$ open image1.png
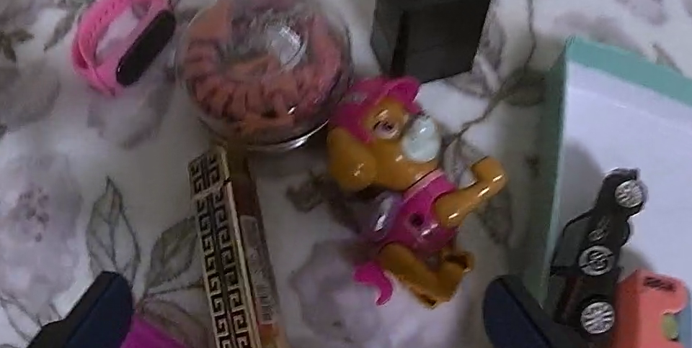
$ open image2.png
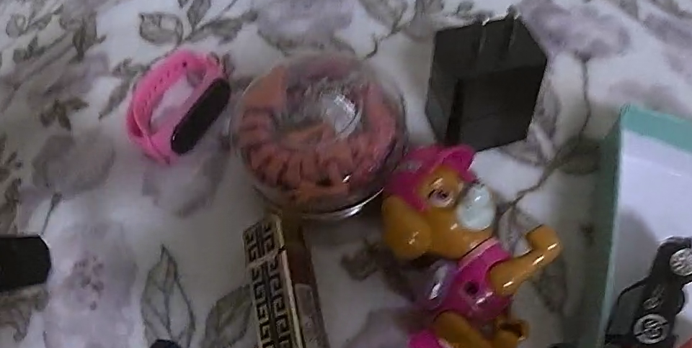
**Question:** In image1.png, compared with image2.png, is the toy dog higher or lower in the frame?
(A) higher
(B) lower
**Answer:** (A) higher

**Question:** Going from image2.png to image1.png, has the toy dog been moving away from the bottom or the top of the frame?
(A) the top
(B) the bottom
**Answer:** (B) the bottom

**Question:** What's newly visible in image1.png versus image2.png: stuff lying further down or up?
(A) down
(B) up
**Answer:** (A) down

